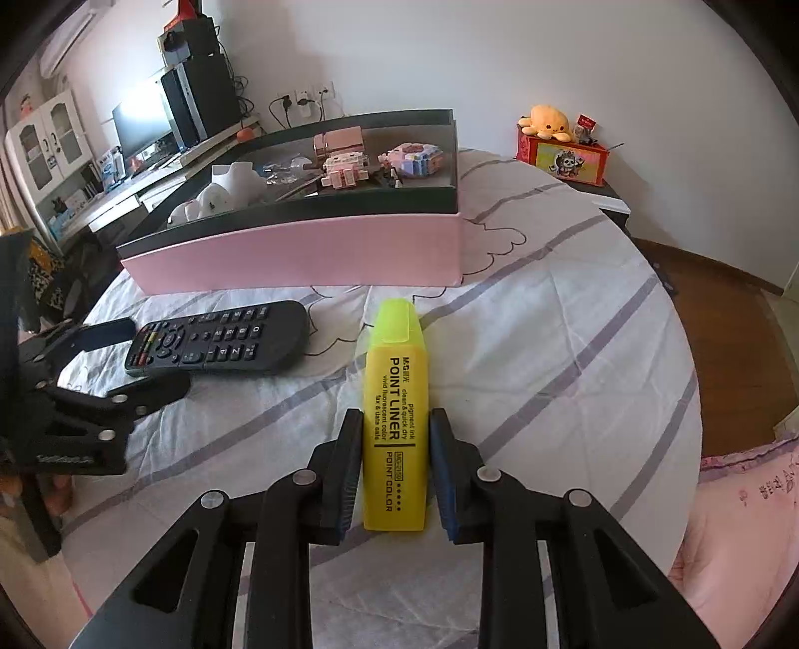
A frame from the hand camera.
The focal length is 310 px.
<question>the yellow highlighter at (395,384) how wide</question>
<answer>23 millimeters</answer>
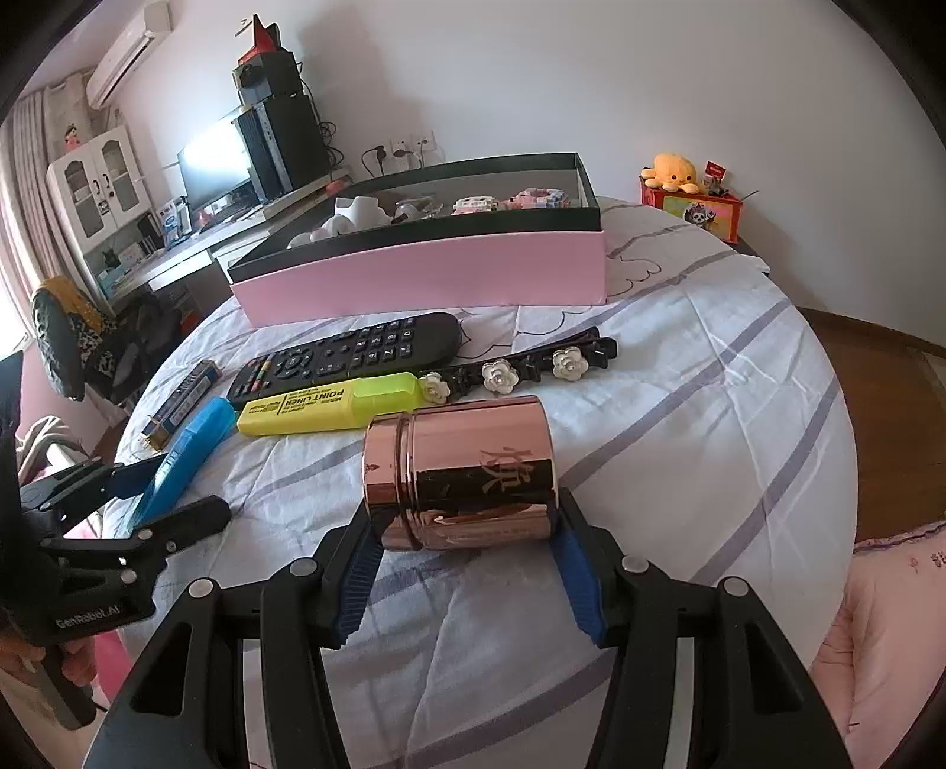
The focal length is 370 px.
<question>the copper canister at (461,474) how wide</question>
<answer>50 millimeters</answer>
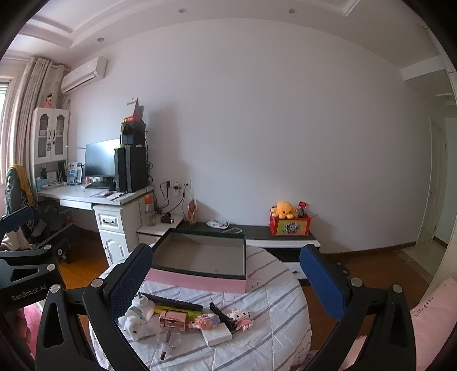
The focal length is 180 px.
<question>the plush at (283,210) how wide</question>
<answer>193 millimeters</answer>
